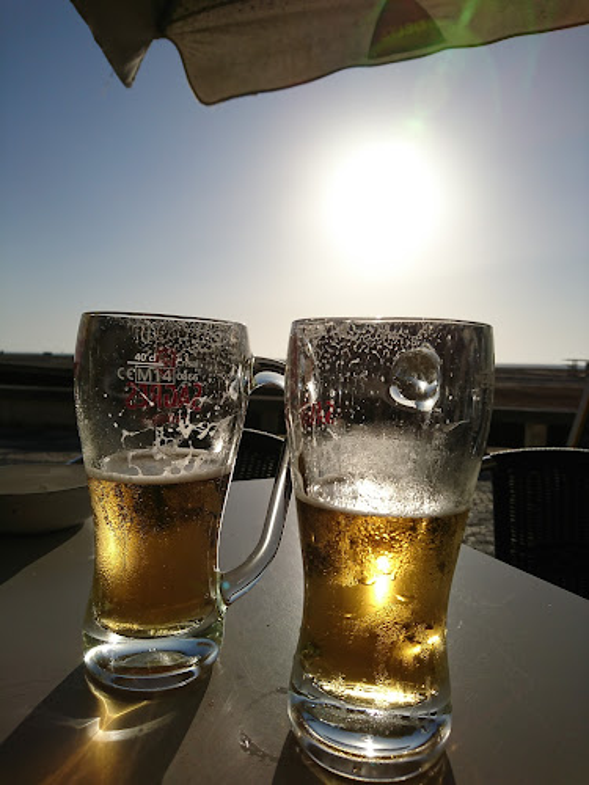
In the real world, how wide is the golden beer at (376, 603)? Answer in cm.
5.4
Is the glass rim at (388, 321) bigger than the beer mug at (380, 529), or the other way around?
beer mug
Tell me how far into the scene the golden beer at (376, 603) sits, measured from the camera. Answer in cm.
31.0
Please estimate the real-world length of the mug handle, taking its longest visible dimension. Answer in cm.
10.9
What's the end-to-end length of the glass base at (149, 658)? Answer in cm.
5.4
how long the beer foam at (380, 500) is? Answer in cm.
6.5
What depth does the camera see the glass base at (149, 658) at? Answer in cm.
33.8
